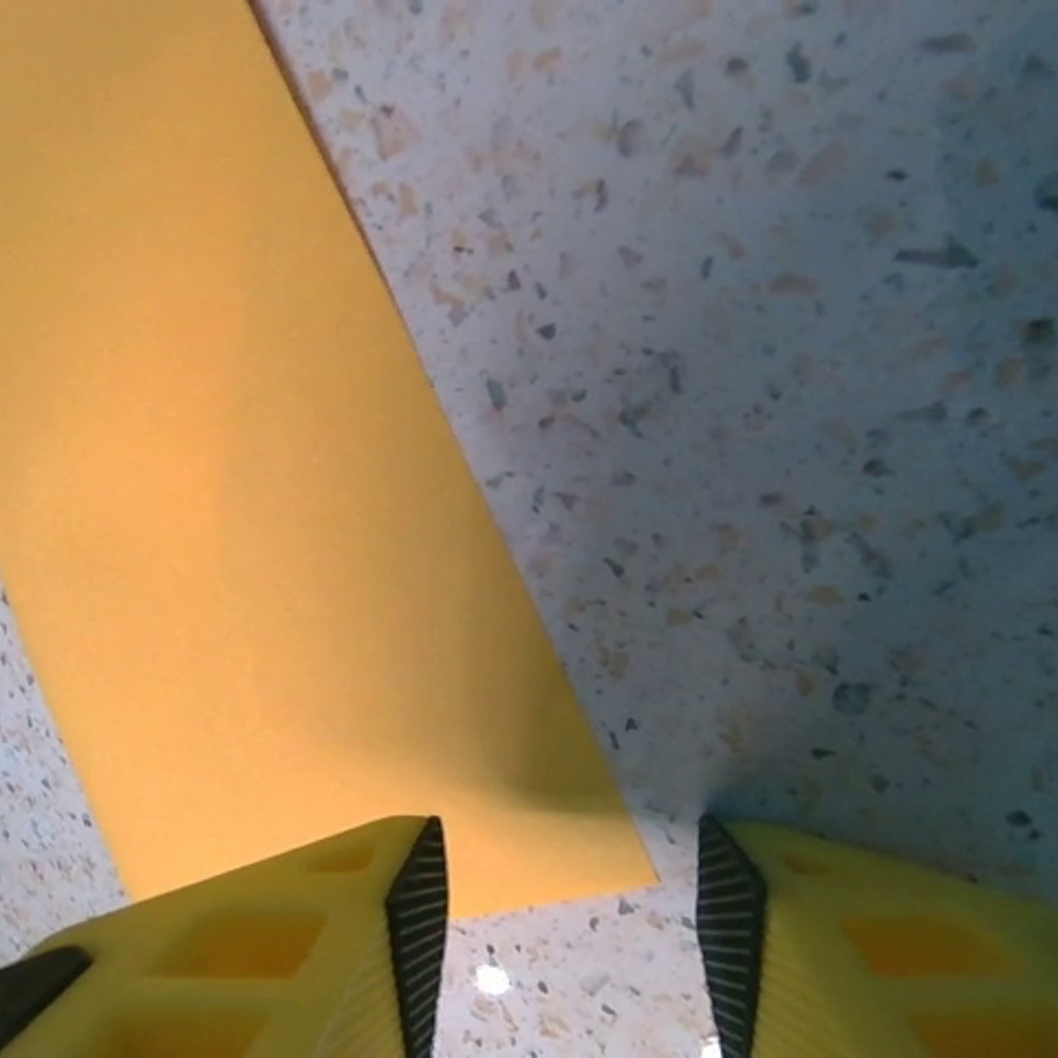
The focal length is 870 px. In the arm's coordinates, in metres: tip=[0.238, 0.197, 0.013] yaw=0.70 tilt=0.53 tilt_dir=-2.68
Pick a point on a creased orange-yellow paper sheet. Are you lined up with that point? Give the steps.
Creased orange-yellow paper sheet: at (285, 638)
Where the gripper would land: (603, 822)
Offset right in the image ~ -0.048 m
Offset up in the image ~ 0.013 m
Image right, in the arm's axes = (cos(yaw), sin(yaw)) = (cos(0.70), sin(0.70)) = (0.765, 0.644)
Image up, in the arm's axes = (-sin(yaw), cos(yaw)) = (-0.644, 0.765)
Move = offset right * image right + offset up * image up = -0.048 * (0.765, 0.644) + 0.013 * (-0.644, 0.765) = (-0.045, -0.021) m
New position = tip + move = (0.238, 0.197) + (-0.045, -0.021) = (0.193, 0.176) m
Distance to move = sqrt((-0.045)**2 + (-0.021)**2) = 0.050 m
Lined up (within 0.02 m)? 0.050 >= 0.02, so no
